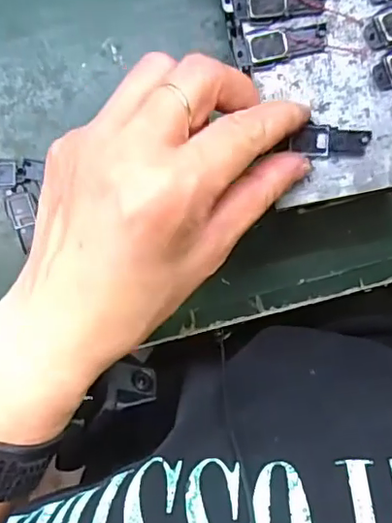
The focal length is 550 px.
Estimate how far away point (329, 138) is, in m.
0.242
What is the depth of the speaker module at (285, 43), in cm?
24.0
